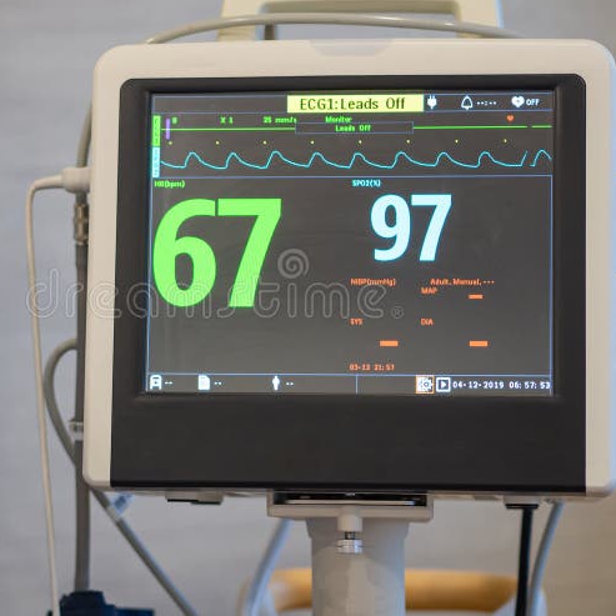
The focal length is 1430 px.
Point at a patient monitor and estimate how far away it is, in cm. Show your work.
Location: (354, 268)
Endpoints: (91, 271), (612, 268)
Size in the image = √((612 - 91)² + (271 - 268)²) = 521 px
Actual size ≈ 31.6 cm
Depth = focal length × actual size / size in the image = 1430 × 31.6 / 521 = 86.7 cm
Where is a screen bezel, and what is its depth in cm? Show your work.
Location: (355, 422)
Endpoints: (115, 366), (584, 340)
Size in the image = √((584 - 115)² + (366 - 340)²) = 470 px
Actual size ≈ 28.0 cm
Depth = focal length × actual size / size in the image = 1430 × 28.0 / 470 = 85.2 cm
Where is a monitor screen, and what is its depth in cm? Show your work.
Location: (352, 244)
Endpoints: (150, 248), (551, 240)
Size in the image = √((551 - 150)² + (248 - 240)²) = 401 px
Actual size ≈ 24.4 cm
Depth = focal length × actual size / size in the image = 1430 × 24.4 / 401 = 87.0 cm
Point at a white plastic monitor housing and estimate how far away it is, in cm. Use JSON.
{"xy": [372, 65], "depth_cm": 87.9}
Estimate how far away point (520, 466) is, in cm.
84.0
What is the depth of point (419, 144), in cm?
87.5
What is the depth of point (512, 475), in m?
0.839
